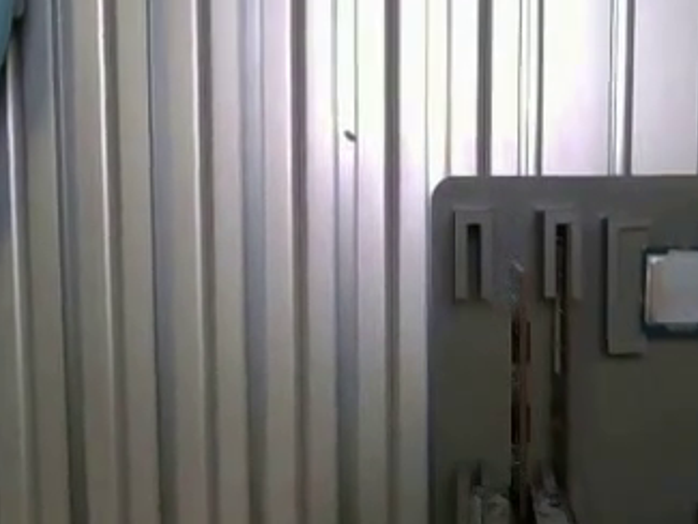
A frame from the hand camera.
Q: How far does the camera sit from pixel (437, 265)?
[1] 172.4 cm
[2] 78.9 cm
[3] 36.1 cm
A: 3
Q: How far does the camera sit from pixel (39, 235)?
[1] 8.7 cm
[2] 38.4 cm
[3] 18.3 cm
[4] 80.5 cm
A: 2
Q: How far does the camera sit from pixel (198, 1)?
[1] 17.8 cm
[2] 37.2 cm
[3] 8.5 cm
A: 2
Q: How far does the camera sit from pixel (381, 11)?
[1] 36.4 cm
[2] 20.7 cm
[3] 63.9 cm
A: 1
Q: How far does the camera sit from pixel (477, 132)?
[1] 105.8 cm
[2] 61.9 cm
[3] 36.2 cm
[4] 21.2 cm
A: 3
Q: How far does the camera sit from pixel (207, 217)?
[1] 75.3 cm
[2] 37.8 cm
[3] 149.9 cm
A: 2
